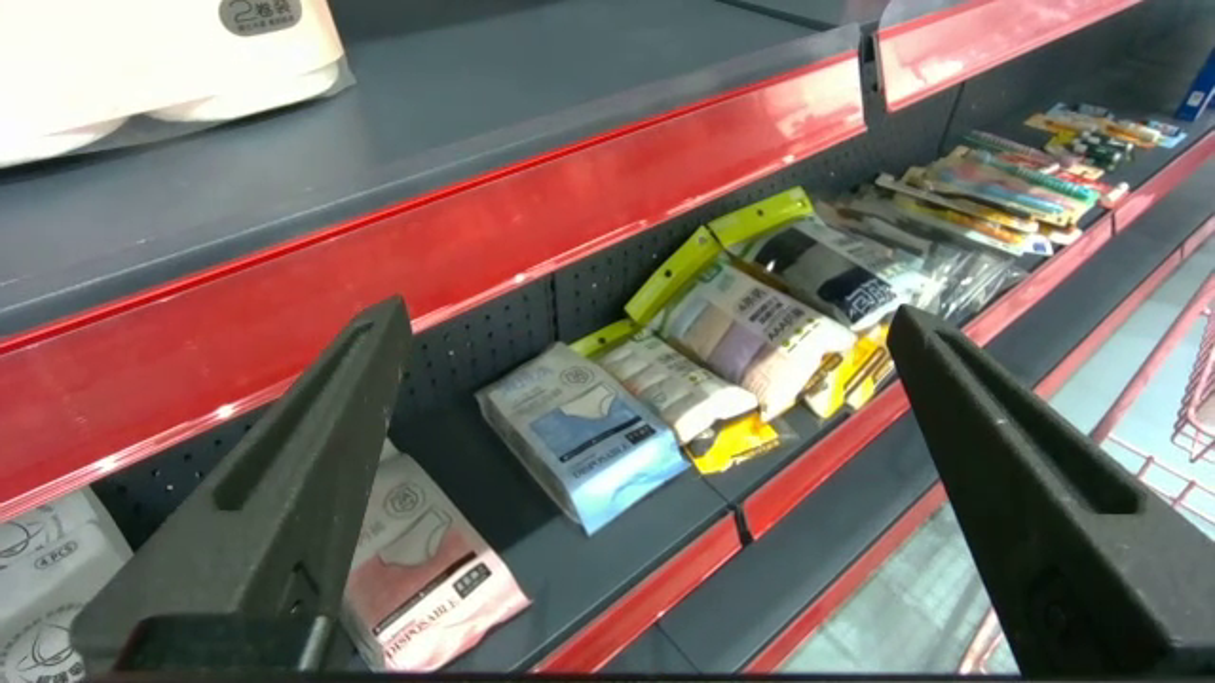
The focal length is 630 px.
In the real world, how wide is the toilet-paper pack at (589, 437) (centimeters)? 13.0
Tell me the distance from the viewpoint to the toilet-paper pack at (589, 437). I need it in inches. 23.9
